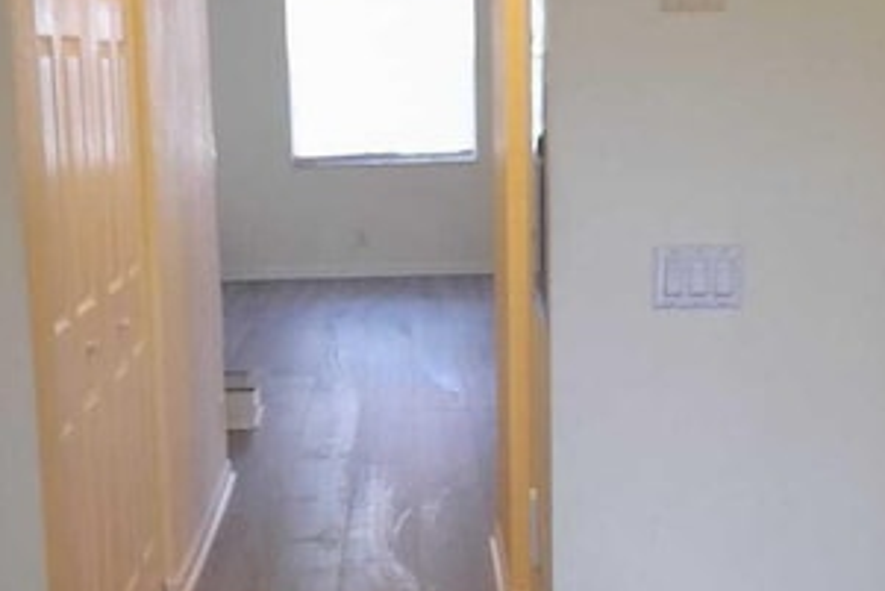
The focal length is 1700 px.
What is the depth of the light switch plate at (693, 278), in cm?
302.1
